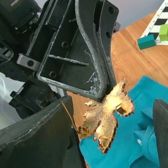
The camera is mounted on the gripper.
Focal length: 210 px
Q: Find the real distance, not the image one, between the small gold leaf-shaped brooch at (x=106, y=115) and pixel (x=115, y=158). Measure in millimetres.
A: 299 mm
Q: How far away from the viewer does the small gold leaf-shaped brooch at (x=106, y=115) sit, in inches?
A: 5.3 in
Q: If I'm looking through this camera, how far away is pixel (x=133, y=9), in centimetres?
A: 77.3 cm
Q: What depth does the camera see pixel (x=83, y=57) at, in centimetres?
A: 18.1 cm
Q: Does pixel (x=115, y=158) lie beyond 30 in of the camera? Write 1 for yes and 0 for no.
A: 0
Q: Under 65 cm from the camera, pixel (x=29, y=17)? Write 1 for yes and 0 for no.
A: 1
